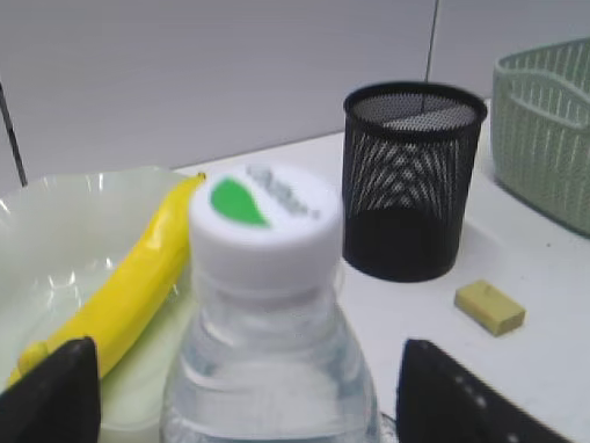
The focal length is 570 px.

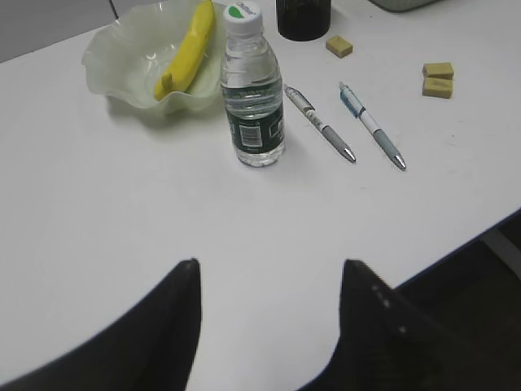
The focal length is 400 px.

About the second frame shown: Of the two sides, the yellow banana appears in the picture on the left.
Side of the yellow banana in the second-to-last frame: left.
